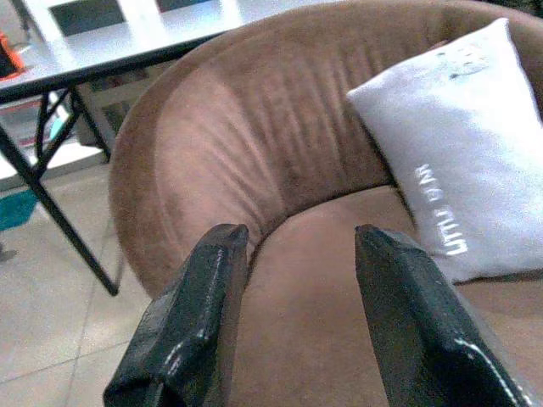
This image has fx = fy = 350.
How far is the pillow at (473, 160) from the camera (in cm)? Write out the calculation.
True size ≈ 37.0 cm
Edge pixels: (425, 52), (523, 272)
Size in pixels = √((523 - 425)² + (272 - 52)²) = 241 px
Distance from the camera = focal length × true size / size in pixels = 350 × 37.0 / 241 = 53.7 cm
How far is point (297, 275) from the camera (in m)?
0.557
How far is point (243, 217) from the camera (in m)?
0.612
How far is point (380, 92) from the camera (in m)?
0.605
